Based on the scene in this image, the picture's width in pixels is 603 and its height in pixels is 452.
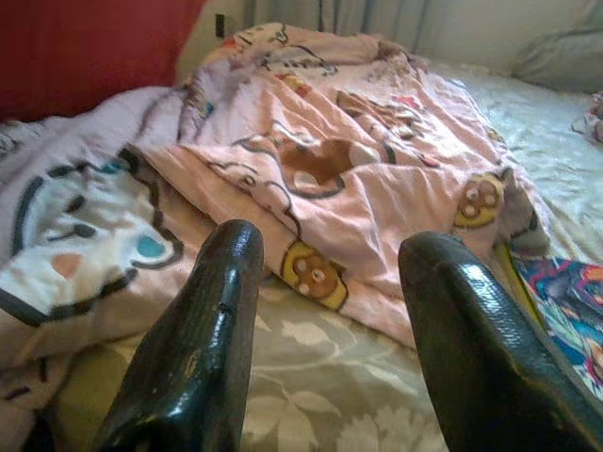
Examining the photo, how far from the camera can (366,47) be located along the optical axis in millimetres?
1190

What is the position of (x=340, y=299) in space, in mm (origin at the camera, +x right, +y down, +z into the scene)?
(36, 73, 382)

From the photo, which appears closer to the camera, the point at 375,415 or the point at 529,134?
the point at 375,415

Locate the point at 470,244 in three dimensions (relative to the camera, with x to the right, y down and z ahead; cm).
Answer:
(19.2, 1.9, 44.0)

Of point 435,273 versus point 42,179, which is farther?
point 42,179

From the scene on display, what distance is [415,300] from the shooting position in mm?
96

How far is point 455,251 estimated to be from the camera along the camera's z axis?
8.5 cm

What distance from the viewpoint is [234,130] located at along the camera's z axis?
64.0 centimetres

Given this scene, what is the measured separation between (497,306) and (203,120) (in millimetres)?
641

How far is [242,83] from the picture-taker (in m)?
0.826

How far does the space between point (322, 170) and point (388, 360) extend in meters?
0.252

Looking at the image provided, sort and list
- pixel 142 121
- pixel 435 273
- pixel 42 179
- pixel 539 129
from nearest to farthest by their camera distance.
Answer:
1. pixel 435 273
2. pixel 42 179
3. pixel 142 121
4. pixel 539 129

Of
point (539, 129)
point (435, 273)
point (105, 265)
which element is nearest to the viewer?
point (435, 273)

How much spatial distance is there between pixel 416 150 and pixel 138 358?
715 mm

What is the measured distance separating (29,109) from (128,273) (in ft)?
0.966

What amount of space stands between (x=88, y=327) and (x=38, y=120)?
0.324 metres

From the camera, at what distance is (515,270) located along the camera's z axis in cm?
46.2

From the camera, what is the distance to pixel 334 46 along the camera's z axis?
1153 mm

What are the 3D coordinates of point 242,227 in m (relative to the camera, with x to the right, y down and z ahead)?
(-0.016, 0.000, 0.099)

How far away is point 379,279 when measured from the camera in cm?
39.7

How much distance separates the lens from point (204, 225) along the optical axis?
0.397 metres

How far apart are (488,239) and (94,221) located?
0.415 metres
